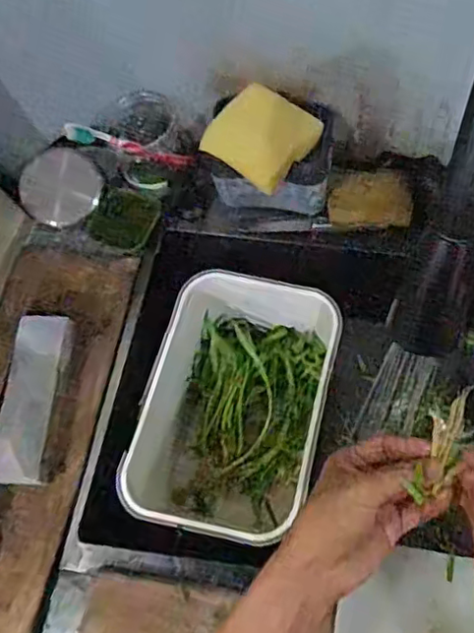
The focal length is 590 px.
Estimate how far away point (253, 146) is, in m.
0.627
